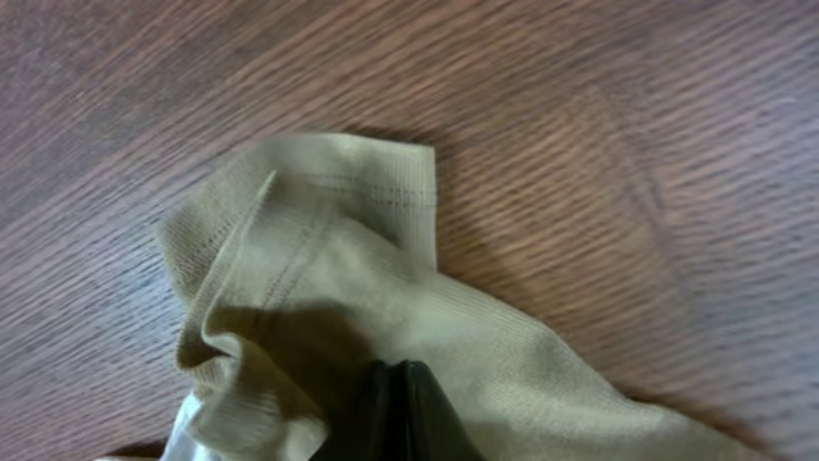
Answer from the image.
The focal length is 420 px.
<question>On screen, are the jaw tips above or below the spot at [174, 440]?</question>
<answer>In the photo, the jaw tips are above the spot at [174, 440].</answer>
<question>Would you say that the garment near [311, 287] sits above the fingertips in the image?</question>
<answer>Yes.</answer>
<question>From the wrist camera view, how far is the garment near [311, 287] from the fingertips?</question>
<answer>Distance is 3.2cm.</answer>
